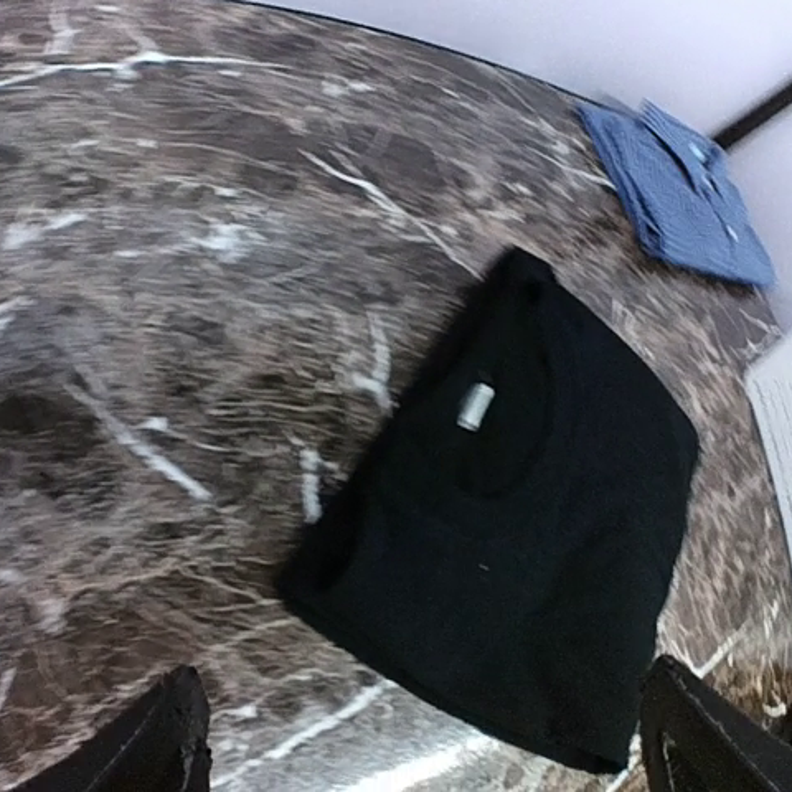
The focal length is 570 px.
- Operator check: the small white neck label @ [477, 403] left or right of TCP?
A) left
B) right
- B
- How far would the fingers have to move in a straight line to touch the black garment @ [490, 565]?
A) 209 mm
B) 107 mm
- A
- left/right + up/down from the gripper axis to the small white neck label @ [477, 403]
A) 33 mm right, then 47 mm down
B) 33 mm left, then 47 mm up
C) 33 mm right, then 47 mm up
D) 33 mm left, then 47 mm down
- A
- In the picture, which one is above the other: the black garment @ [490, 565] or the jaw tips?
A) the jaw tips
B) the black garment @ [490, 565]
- B
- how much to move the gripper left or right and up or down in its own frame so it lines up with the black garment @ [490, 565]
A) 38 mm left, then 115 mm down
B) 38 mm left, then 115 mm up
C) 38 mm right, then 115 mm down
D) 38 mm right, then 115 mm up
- C
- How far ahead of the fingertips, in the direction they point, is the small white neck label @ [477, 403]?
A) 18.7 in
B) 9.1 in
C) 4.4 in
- B
